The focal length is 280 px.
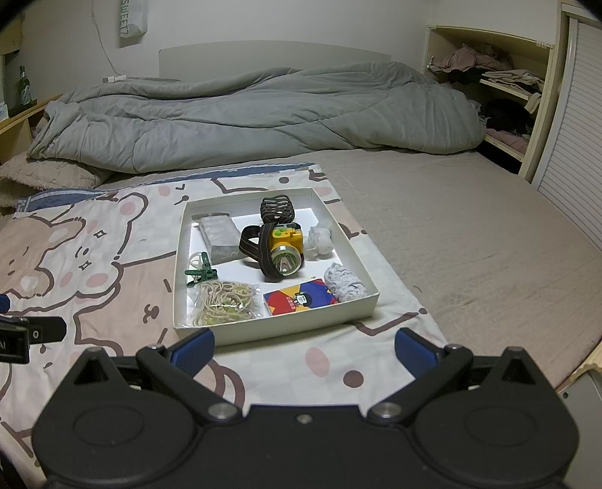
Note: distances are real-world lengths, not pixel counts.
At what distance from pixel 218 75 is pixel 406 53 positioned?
991mm

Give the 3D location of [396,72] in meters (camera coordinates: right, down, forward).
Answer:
(0.415, -0.882, 1.042)

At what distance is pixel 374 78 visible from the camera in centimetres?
102.6

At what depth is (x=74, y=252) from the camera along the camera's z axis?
1.490ft

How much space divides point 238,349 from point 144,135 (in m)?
0.755

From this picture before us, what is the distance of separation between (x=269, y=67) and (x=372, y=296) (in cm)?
113.5

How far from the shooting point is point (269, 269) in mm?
414

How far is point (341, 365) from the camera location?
12.72 inches

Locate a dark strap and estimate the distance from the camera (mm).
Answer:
(266, 252), 413 mm

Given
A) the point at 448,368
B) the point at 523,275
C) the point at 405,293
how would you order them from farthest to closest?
the point at 523,275, the point at 405,293, the point at 448,368

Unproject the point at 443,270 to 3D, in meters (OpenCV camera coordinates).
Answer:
(0.254, 0.016, 0.480)

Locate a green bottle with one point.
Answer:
(23, 87)

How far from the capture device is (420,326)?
354mm

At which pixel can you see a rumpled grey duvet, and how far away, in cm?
(244, 117), 78.7 cm

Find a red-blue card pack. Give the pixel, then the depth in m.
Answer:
(299, 301), 0.379 m

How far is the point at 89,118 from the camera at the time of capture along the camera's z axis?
0.630 m

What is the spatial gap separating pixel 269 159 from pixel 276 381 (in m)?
0.696

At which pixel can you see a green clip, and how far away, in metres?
(201, 273), 0.413 metres

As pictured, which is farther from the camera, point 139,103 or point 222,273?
point 139,103

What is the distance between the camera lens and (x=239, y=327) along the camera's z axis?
321 mm

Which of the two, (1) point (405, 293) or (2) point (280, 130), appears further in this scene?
(2) point (280, 130)

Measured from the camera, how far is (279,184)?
2.169 ft

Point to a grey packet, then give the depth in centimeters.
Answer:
(218, 237), 47.4 centimeters
